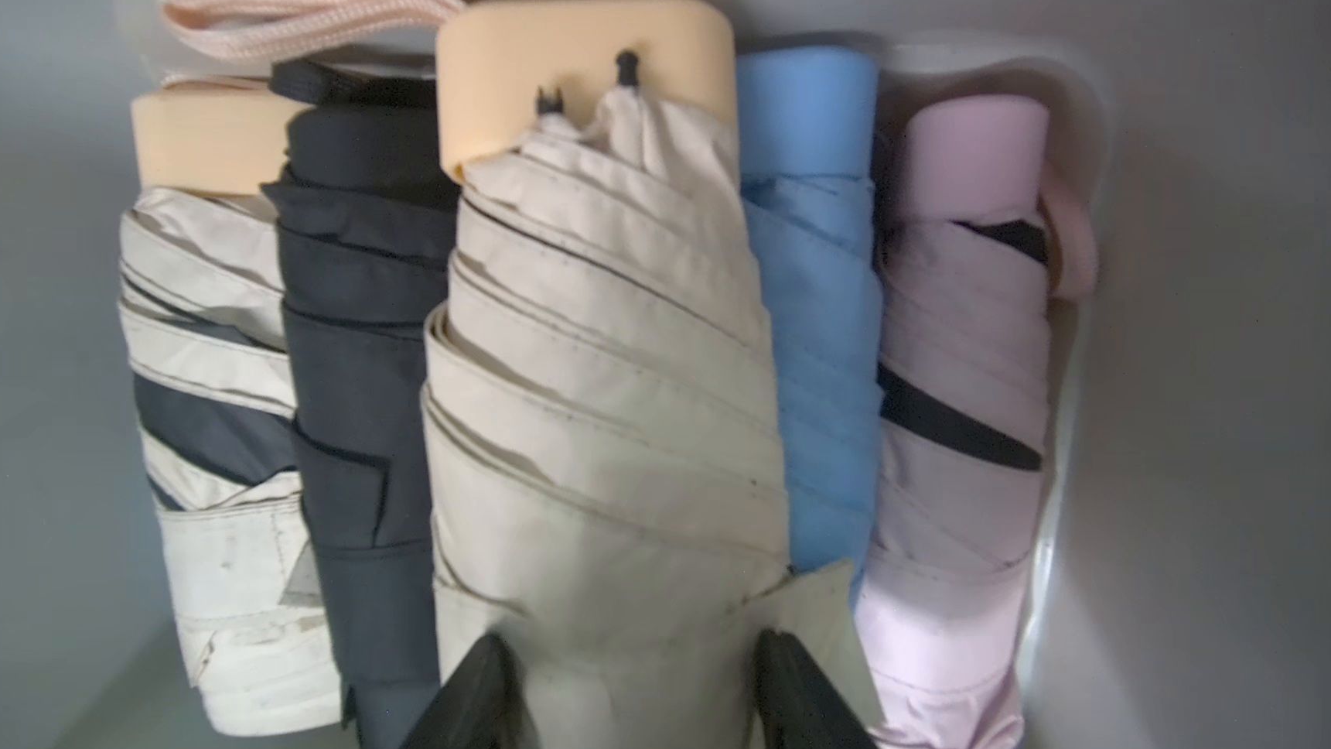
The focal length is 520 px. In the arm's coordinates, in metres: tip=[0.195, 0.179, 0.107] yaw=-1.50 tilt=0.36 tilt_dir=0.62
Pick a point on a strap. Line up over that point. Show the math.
Strap: at (298, 19)
Going straight down, the gripper lands at: (636, 660)
Gap right in the picture ≈ -0.066 m
Gap up in the picture ≈ 0.108 m
Picture right, in the arm's axes = (cos(yaw), sin(yaw)) = (cos(-1.50), sin(-1.50)) = (0.071, -0.997)
Picture up, in the arm's axes = (-sin(yaw), cos(yaw)) = (0.997, 0.071)
Move = gap right · picture right + gap up · picture up = -0.066 · (0.071, -0.997) + 0.108 · (0.997, 0.071) = (0.103, 0.073) m
New position = tip + move = (0.195, 0.179) + (0.103, 0.073) = (0.298, 0.252) m
Length of the move = √(0.103² + 0.073²) = 0.126 m
Lined up already (within 0.02 m)? 0.126 ≥ 0.02, so no
